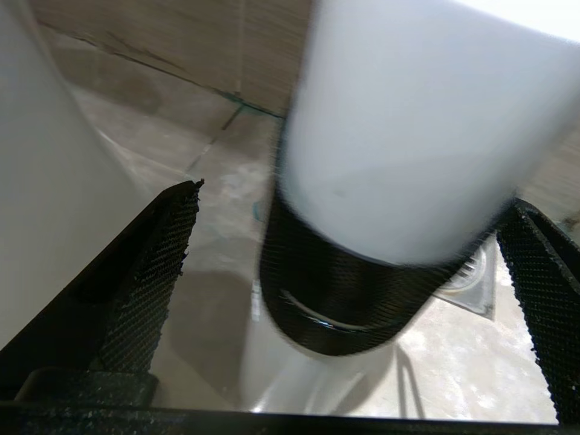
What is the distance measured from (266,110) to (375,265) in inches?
13.85

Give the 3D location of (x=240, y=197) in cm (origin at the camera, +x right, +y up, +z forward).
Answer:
(-4.2, 1.7, 33.7)

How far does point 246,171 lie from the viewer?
0.36 metres

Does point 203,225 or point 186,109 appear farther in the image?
point 186,109

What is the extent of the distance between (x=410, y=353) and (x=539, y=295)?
0.641ft

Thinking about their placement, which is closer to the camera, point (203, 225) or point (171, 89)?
point (203, 225)

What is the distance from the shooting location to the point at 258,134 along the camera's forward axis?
388mm

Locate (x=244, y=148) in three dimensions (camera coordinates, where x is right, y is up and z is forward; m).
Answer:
(-0.043, 0.066, 0.374)

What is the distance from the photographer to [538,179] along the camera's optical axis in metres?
0.34

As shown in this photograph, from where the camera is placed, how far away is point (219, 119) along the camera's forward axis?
0.40 metres

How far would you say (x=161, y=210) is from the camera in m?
0.10

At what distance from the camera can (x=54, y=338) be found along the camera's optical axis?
0.07 metres

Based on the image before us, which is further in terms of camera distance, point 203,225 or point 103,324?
point 203,225

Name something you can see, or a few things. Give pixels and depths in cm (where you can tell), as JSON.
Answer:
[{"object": "black ribbed band", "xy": [338, 302]}, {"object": "floor drain", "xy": [471, 278], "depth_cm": 31.6}]

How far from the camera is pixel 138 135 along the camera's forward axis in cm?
36.8

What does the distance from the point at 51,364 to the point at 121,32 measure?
0.43 meters

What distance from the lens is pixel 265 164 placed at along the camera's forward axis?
1.211 feet

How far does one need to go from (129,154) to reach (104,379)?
12.64 inches
